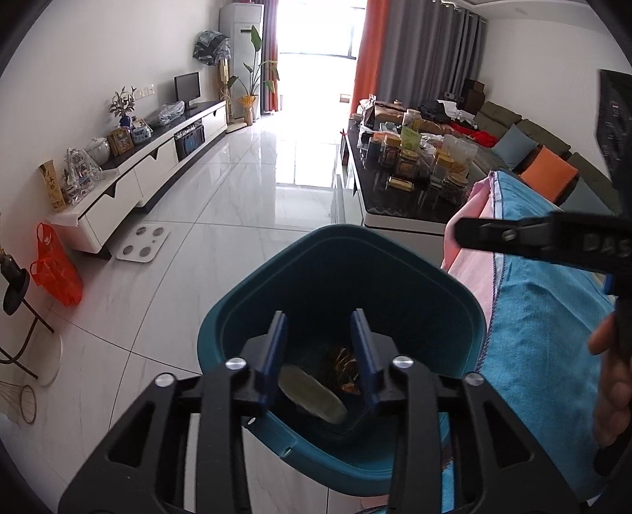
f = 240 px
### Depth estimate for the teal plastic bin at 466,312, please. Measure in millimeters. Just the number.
185

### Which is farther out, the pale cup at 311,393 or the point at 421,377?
pale cup at 311,393

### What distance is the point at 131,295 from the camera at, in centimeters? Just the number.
86.3

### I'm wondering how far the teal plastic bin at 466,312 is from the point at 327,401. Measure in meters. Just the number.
0.168

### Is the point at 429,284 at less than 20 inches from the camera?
Yes.

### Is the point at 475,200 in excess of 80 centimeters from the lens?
No.

